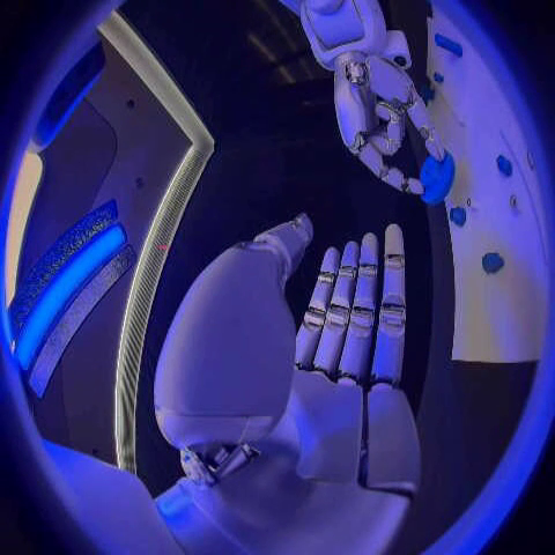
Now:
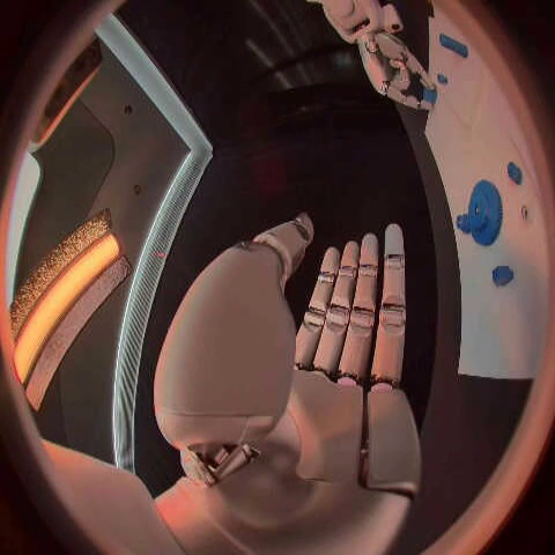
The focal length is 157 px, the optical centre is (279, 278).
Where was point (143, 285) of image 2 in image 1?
[146, 277]
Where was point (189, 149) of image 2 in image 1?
[191, 143]
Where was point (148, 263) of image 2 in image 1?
[150, 255]
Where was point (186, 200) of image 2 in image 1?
[188, 193]
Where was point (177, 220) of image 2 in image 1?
[179, 213]
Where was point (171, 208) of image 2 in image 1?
[173, 201]
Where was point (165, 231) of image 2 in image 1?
[168, 224]
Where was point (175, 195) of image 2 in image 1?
[177, 189]
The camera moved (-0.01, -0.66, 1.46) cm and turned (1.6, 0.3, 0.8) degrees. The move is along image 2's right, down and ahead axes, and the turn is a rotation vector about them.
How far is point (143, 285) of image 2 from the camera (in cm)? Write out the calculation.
Match in image 1: (146, 277)
Lens distortion: too large to triangulate
Depth ≈ 97.1 cm
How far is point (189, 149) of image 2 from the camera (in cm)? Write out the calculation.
Match in image 1: (191, 143)
Lens distortion: too large to triangulate
Depth ≈ 126.3 cm
